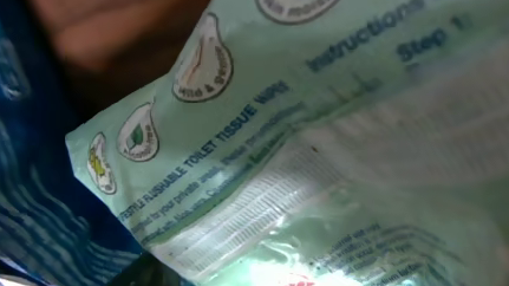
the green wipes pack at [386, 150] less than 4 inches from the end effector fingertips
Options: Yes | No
Yes
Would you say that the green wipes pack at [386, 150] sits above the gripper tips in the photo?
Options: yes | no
yes
